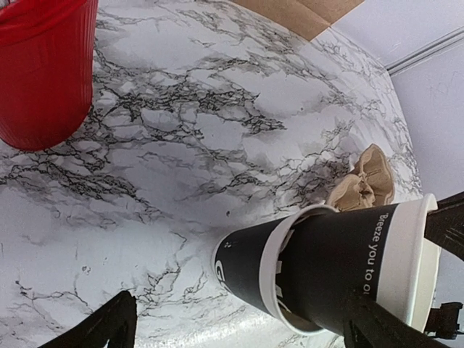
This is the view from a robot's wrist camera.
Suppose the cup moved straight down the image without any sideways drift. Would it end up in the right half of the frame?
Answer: Yes.
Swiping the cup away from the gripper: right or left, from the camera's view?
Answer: Right.
